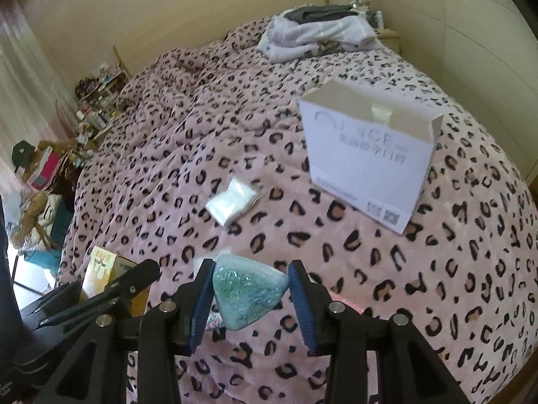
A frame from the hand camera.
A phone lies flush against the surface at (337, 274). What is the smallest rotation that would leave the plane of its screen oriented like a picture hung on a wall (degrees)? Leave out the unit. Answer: 90
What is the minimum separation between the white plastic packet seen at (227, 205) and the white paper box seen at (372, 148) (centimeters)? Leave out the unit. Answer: 10.8
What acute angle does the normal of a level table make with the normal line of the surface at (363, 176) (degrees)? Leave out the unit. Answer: 83
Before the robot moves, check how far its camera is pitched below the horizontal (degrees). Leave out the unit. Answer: 56
